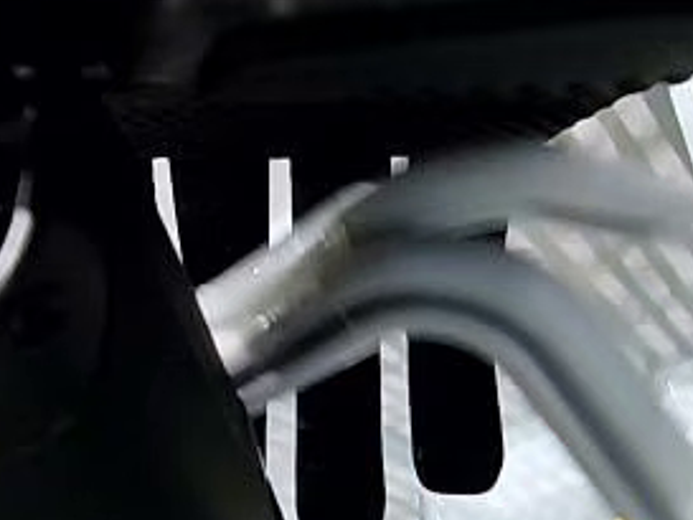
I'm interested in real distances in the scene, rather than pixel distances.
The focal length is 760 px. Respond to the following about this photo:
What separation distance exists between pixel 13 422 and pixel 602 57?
0.164 feet

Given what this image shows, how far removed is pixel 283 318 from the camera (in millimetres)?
90

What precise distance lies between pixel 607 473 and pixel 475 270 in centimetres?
3.5

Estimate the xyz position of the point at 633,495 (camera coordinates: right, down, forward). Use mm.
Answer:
(38, 31, 101)

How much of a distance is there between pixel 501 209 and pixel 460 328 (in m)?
0.015

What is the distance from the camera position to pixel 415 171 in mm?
90

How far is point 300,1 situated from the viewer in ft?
0.173

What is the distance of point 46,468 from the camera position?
5.1cm

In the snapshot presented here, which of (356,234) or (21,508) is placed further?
(356,234)

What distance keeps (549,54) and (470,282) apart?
3.7 centimetres

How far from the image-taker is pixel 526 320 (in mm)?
95

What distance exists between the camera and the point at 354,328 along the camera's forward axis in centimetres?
9.2

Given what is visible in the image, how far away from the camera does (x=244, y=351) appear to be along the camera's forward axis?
0.090 metres

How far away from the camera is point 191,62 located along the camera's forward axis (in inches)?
2.18

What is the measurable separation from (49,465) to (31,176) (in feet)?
0.066

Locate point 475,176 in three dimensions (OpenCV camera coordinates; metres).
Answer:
(0.015, -0.009, 0.093)

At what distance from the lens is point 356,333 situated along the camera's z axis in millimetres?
92

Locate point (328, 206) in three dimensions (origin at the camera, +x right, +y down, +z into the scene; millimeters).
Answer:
(-2, -6, 89)

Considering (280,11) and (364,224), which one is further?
(364,224)

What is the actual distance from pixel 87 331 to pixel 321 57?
2.5 centimetres
